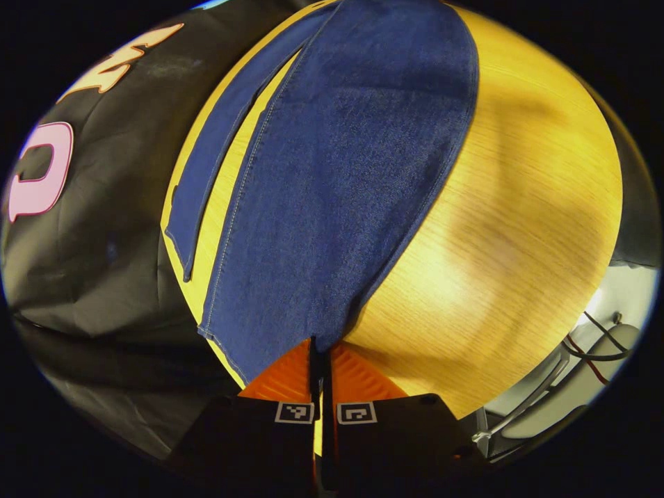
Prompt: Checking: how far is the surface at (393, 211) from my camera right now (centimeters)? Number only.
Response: 11.5

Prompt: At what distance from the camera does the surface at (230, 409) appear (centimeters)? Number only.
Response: 5.6

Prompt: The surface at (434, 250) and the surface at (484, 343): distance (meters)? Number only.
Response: 0.064

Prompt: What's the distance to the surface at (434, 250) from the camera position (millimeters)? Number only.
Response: 105

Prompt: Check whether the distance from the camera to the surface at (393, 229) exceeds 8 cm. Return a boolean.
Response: True

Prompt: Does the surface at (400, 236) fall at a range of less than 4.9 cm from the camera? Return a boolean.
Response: False

